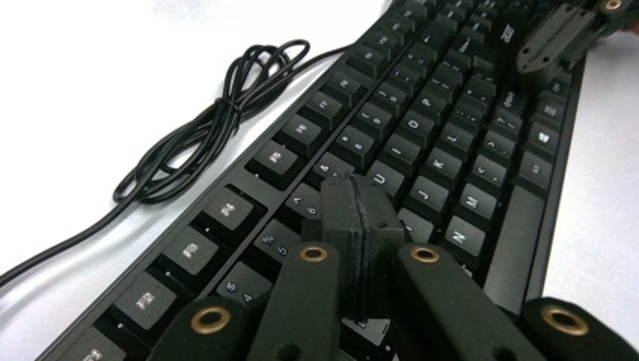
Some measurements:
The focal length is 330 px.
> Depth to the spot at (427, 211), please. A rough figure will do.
13 centimeters
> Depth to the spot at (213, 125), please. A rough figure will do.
15 centimeters
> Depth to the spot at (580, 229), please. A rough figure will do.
16 centimeters
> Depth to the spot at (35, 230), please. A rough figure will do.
13 centimeters
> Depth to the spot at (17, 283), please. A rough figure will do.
12 centimeters
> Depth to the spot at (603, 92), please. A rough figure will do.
22 centimeters
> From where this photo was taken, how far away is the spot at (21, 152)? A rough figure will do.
14 centimeters
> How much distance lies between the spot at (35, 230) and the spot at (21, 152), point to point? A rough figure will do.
4 centimeters
